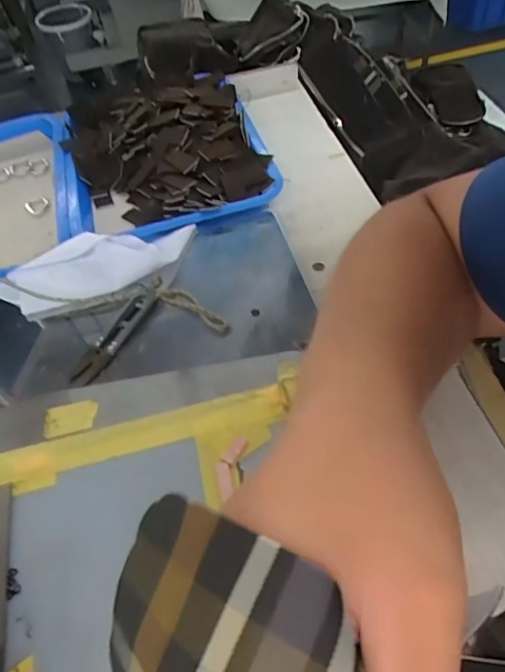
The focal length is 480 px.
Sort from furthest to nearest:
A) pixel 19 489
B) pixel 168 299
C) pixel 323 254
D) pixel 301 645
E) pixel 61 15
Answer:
pixel 61 15 → pixel 323 254 → pixel 168 299 → pixel 19 489 → pixel 301 645

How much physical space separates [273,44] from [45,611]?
0.70 meters

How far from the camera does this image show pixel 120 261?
0.44 metres

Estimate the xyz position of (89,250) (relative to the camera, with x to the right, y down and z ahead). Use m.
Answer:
(-0.154, -0.081, 0.451)

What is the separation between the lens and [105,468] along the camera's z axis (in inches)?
13.33

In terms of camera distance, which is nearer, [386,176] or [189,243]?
[189,243]

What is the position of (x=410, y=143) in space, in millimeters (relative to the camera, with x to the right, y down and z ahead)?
(181, -220, 546)

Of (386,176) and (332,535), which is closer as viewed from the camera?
(332,535)

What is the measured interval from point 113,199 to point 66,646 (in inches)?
16.97

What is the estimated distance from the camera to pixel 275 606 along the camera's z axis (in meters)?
0.12

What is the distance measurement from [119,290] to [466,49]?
225.1 cm

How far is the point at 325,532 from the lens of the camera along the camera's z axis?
129 millimetres

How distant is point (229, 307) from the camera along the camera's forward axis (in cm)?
41.5

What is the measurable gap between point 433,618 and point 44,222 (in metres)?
0.53

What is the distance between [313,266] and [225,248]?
3.45 inches

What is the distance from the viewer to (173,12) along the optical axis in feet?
6.27

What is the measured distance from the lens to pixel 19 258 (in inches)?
19.78

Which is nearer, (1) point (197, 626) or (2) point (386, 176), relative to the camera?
(1) point (197, 626)

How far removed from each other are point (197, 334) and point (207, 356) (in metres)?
0.03

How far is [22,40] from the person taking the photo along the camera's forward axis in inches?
82.93

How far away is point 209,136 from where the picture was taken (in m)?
0.53

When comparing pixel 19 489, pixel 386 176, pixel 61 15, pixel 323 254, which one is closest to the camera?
pixel 19 489

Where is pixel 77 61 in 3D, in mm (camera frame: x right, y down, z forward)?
(-784, -1232, 2142)
